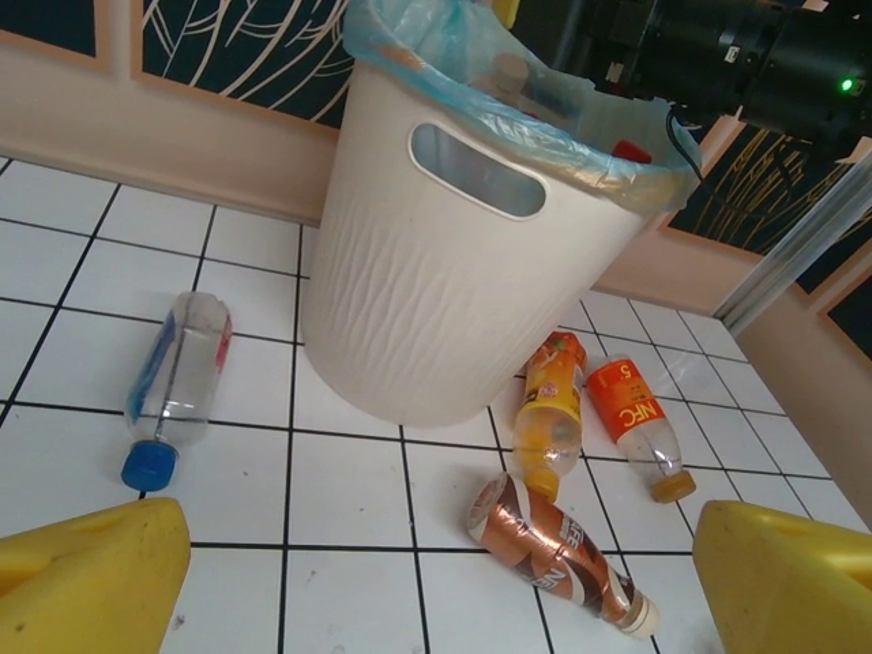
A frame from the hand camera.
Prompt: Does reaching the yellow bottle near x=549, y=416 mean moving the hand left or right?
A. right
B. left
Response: A

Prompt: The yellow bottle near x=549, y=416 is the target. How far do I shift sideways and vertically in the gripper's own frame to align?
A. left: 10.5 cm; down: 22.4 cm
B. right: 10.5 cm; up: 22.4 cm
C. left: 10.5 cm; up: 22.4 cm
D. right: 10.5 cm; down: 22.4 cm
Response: D

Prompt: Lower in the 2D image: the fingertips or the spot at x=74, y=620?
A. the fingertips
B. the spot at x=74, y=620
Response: B

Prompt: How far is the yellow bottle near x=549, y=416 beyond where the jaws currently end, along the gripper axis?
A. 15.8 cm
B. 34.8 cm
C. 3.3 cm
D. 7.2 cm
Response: B

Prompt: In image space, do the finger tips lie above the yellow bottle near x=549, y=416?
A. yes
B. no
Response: B

